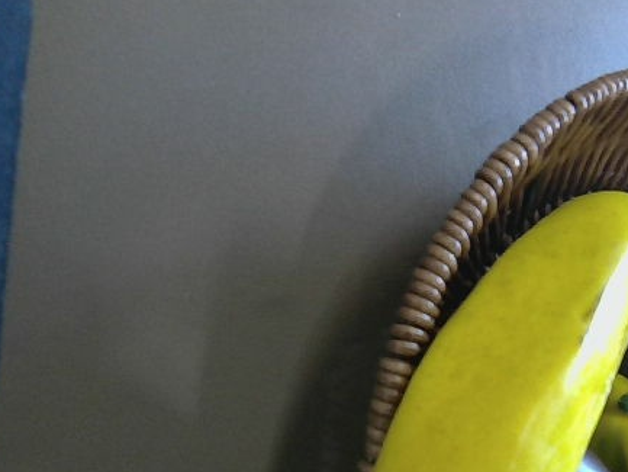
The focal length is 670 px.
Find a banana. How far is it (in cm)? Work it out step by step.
Position in the image: (502, 407)
Edges: (407, 385), (583, 452)
Size in the image = sqrt((583 - 407)^2 + (452 - 385)^2) = 188 px
Physical size ≈ 4.0 cm
Depth = focal length * physical size / size in the image = 670 * 4.0 / 188 = 14.3 cm
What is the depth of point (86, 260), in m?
0.157
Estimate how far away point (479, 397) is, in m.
0.138
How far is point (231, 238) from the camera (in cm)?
17.6
